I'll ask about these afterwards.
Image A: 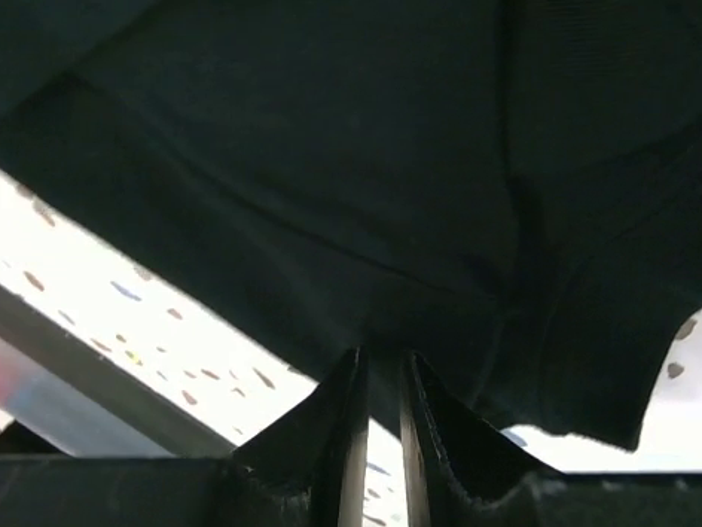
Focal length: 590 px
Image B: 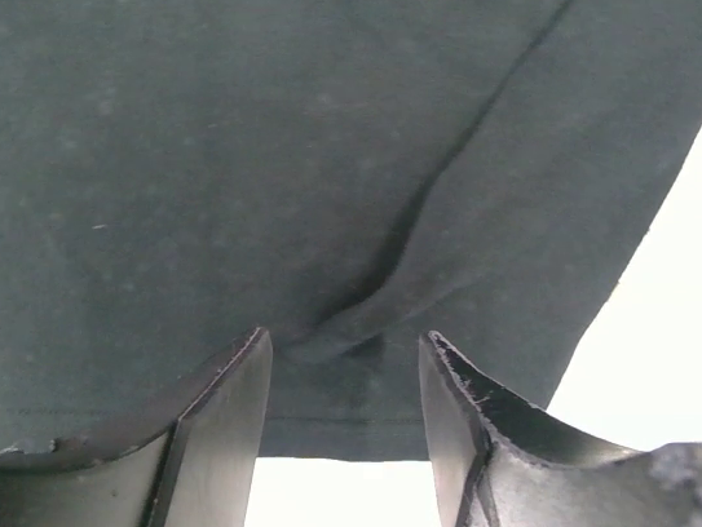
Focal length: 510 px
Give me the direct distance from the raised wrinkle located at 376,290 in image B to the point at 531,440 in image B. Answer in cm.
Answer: 11.3
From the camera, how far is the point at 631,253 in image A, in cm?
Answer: 11.0
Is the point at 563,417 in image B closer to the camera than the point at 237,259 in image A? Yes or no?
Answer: no
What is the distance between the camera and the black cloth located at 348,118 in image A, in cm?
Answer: 11.5
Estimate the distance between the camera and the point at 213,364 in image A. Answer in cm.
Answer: 29.5
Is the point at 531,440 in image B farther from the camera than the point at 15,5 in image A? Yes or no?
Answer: no
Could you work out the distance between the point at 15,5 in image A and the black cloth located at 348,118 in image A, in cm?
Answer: 7.7
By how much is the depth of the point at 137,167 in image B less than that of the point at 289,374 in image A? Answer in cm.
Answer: 9.1
